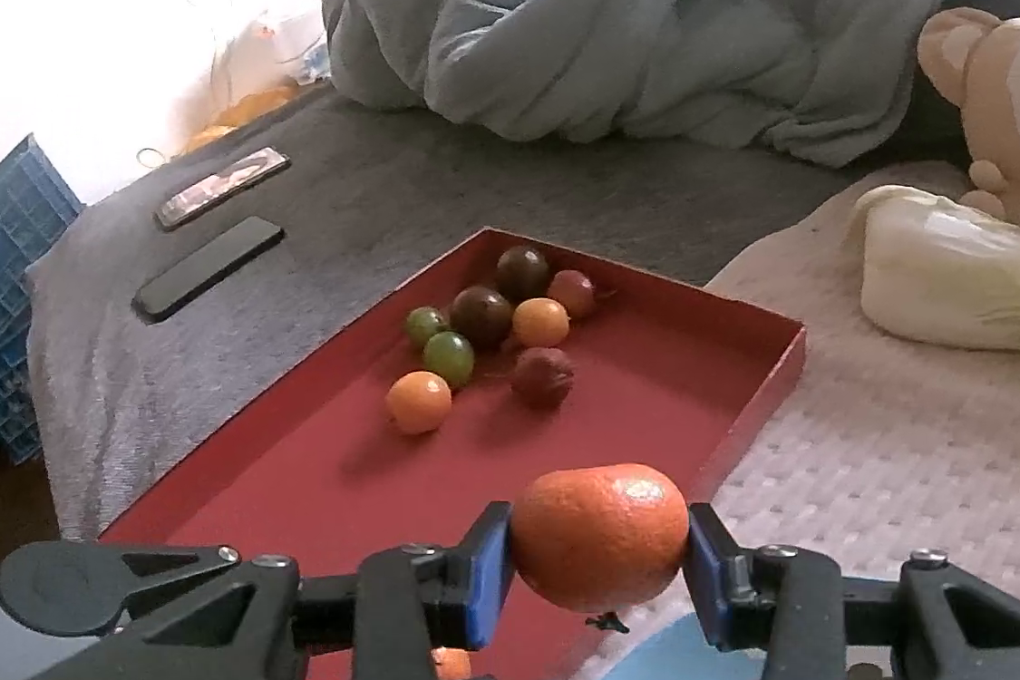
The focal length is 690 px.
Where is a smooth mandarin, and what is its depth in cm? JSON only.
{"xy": [598, 546], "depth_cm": 12.0}
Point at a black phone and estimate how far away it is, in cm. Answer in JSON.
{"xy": [208, 269], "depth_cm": 52.7}
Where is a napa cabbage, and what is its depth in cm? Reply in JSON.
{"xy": [975, 287], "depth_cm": 33.4}
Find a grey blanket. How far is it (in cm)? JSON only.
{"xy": [385, 219], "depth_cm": 54.9}
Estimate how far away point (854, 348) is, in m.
0.365
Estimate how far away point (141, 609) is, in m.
0.156
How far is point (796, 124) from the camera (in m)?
0.530
